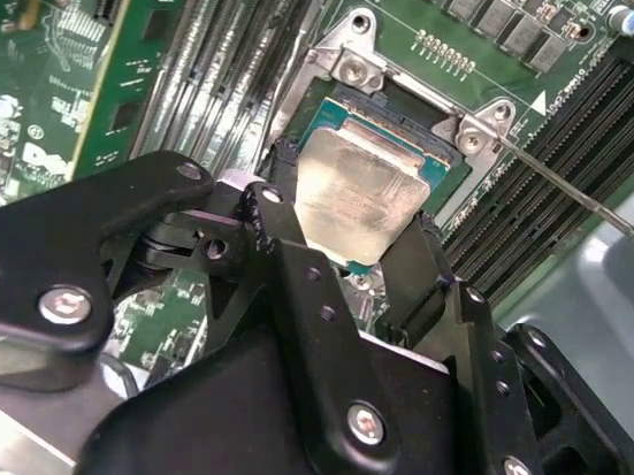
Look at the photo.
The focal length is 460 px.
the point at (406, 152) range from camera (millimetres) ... 141
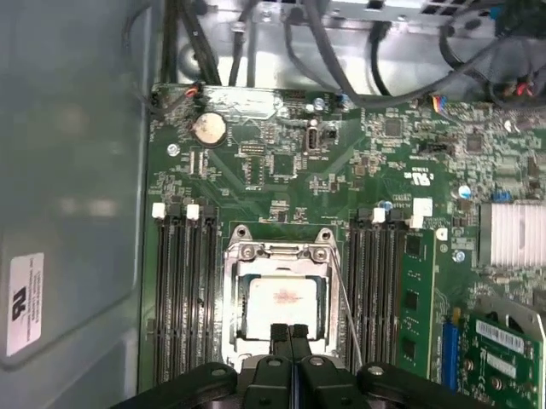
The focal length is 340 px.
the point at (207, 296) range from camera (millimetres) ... 218
